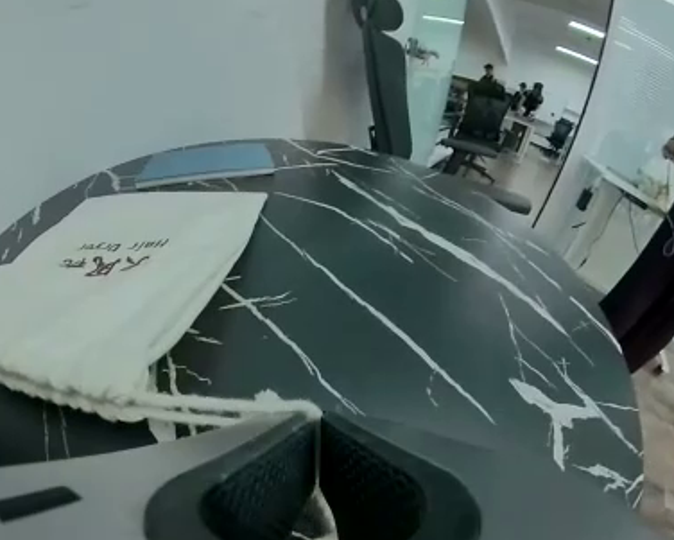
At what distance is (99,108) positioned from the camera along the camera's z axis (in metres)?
0.330

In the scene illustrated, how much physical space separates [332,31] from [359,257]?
2.814ft

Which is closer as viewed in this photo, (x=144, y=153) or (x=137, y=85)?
(x=137, y=85)

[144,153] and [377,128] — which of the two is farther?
[377,128]

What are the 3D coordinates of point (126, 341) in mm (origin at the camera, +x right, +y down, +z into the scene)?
(-123, 42, 129)

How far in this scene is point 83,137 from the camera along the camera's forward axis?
328mm

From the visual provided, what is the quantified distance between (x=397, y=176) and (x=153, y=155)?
1.526 feet

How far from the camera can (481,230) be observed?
334 millimetres

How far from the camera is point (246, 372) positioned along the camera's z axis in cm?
15.6

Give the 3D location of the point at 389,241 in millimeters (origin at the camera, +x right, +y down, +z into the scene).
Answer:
(56, -31, 286)

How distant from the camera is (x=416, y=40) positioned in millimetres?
906

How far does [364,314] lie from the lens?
7.99 inches

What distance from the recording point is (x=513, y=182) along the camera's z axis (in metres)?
3.151

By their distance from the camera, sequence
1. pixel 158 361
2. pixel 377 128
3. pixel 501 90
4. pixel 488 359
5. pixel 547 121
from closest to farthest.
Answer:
pixel 158 361
pixel 488 359
pixel 377 128
pixel 501 90
pixel 547 121

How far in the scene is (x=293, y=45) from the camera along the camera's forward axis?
2.017 feet

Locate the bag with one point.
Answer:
(97, 287)

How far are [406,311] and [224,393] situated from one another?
5.69 inches

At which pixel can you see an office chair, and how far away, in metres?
[380, 65], 0.599 metres
